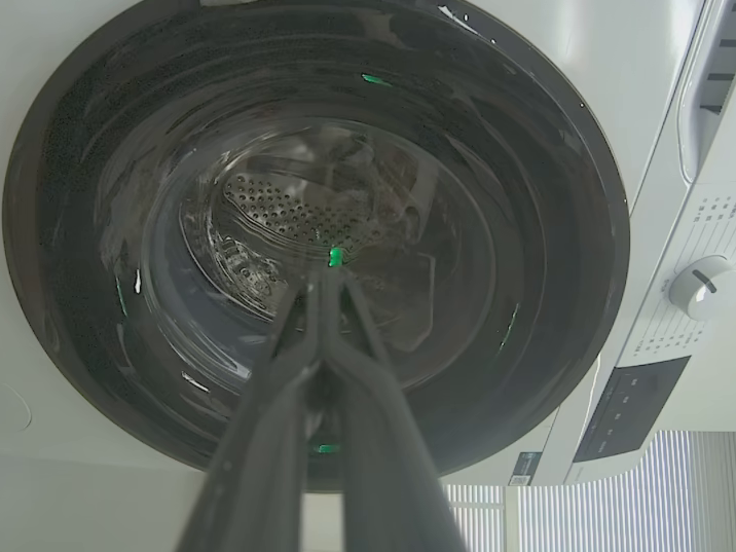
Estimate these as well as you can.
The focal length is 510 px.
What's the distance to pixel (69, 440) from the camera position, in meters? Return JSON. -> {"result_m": 0.620}
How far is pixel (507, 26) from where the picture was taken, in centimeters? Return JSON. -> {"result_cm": 31.9}
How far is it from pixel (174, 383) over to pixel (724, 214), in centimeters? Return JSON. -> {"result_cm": 52.2}
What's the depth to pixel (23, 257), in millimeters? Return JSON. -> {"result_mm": 404}
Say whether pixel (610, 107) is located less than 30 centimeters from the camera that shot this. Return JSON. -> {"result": false}
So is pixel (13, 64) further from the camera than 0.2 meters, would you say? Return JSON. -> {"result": true}
